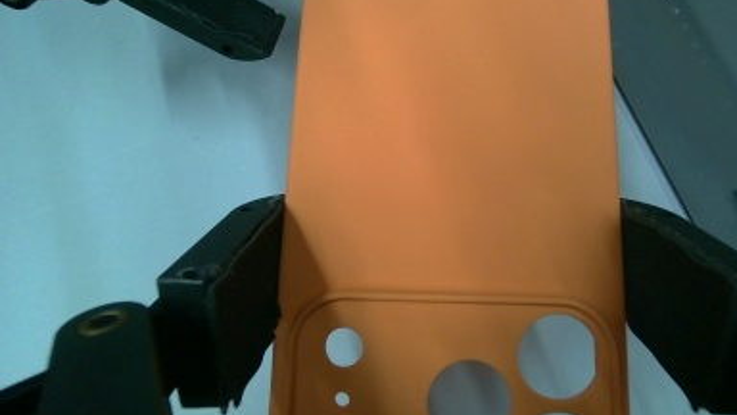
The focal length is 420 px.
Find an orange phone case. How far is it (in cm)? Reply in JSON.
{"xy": [453, 233], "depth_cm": 8.0}
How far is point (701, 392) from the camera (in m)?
0.061
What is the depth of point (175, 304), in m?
0.058
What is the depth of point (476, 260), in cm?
7.9
